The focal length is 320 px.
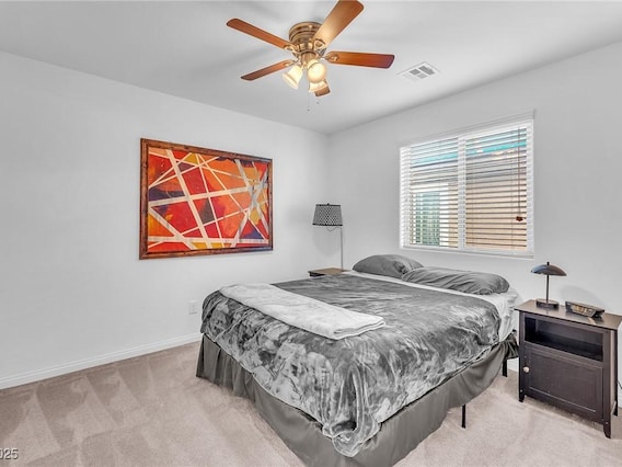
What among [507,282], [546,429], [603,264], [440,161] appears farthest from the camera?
[440,161]

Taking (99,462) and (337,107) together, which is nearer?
(99,462)

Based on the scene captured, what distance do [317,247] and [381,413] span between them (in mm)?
3173

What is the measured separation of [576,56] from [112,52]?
11.8ft

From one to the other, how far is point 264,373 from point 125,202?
2191 mm

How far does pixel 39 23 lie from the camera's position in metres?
2.07

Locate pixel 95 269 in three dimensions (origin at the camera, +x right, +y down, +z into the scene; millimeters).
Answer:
(-1945, 322, 2820)

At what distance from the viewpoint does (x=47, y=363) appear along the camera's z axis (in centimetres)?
259

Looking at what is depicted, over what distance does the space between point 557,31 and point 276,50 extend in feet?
6.45

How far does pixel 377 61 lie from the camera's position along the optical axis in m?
1.97

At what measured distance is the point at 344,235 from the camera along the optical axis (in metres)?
4.50

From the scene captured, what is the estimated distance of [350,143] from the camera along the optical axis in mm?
4380

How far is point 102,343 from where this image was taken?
285 cm

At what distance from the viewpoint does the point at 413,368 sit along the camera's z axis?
162cm

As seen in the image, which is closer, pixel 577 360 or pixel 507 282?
pixel 577 360

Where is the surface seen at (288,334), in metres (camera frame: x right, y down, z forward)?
(-0.13, 0.56, 1.75)

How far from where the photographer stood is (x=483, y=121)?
3.04 metres

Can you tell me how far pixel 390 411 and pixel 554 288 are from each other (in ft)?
6.47

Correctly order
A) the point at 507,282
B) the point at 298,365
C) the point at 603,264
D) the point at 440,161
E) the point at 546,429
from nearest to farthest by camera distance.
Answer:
the point at 298,365 < the point at 546,429 < the point at 603,264 < the point at 507,282 < the point at 440,161

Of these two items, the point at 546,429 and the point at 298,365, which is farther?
the point at 546,429

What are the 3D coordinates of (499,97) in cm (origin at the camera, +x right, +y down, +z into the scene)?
(173, -125, 292)

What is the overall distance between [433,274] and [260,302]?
66.0 inches

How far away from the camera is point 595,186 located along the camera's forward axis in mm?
2414
